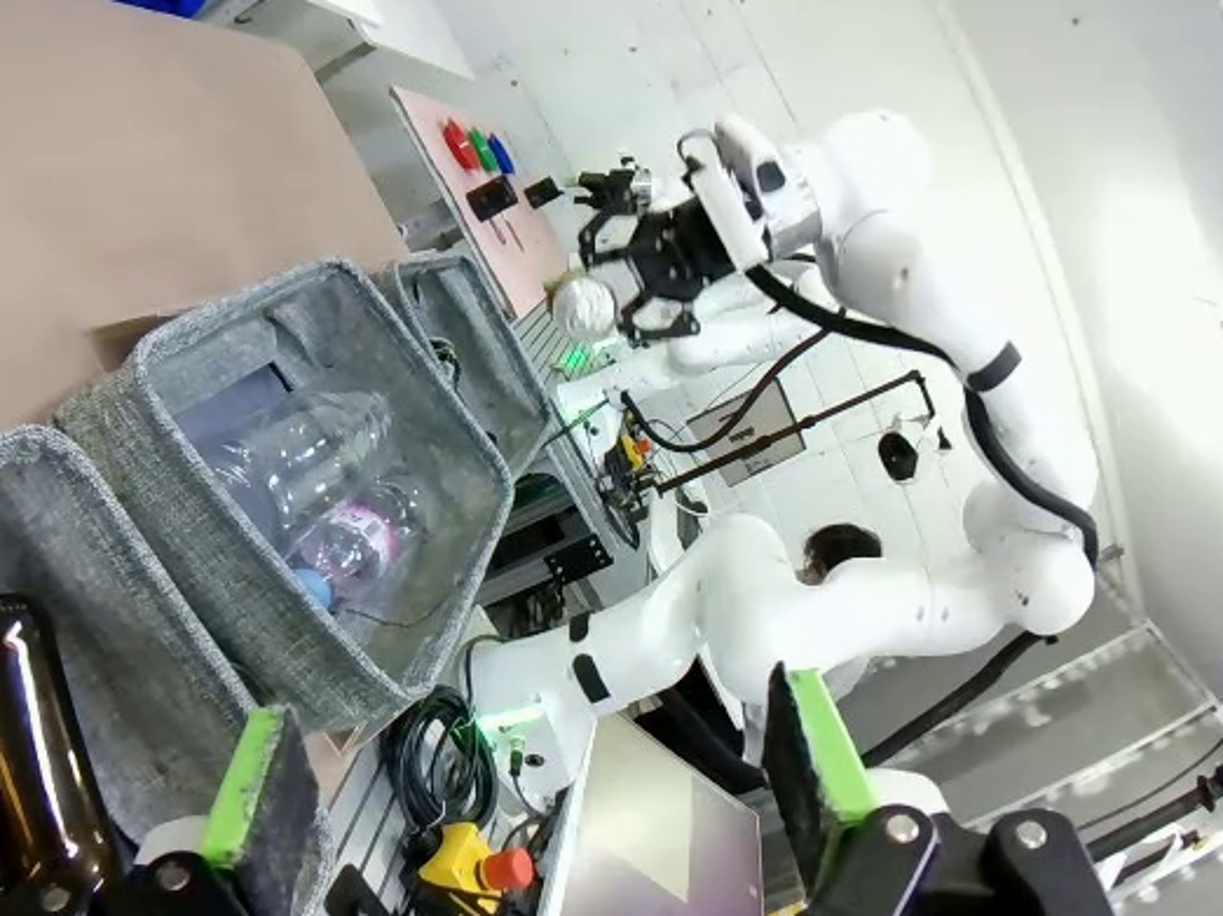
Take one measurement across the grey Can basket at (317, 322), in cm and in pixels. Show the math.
True span: about 22.5 cm
Edge pixels: (188, 314), (444, 667)
Apparent span = sqrt((444 - 188)^2 + (667 - 314)^2) = 436 px
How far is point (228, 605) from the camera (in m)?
0.379
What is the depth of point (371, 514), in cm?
64.2
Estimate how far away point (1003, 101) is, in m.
3.015
